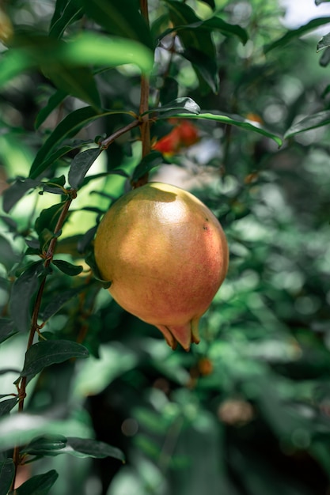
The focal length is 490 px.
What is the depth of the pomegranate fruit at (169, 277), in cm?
36.5
